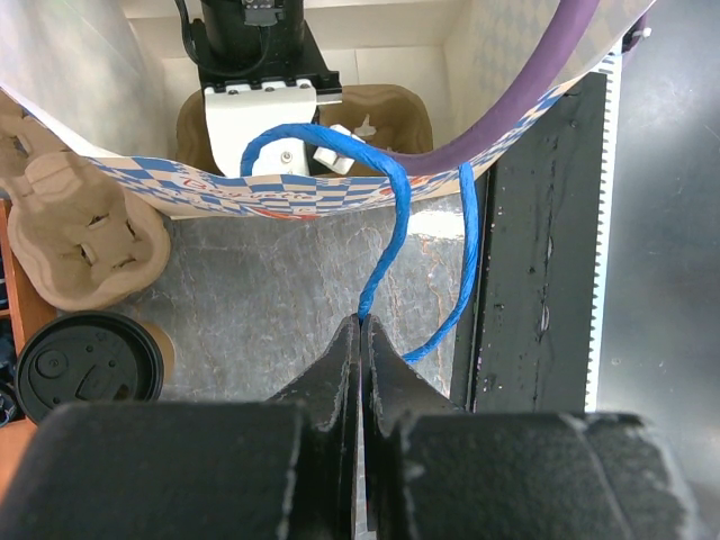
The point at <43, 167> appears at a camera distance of 33.9 cm.
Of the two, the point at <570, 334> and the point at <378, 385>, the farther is the point at <570, 334>.
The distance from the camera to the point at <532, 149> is 44.8 cm.
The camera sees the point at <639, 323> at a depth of 45.3 cm.
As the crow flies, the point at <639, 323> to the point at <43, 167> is 56.3 cm.
